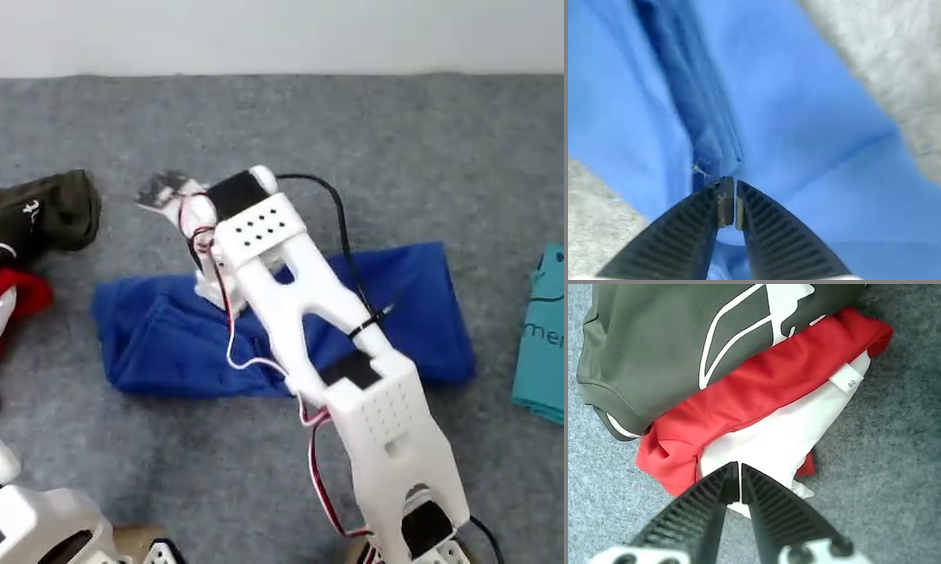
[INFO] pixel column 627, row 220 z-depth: 19 centimetres
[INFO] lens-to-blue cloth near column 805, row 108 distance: 15 centimetres
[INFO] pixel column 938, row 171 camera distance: 17 centimetres
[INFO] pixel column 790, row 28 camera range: 14 centimetres
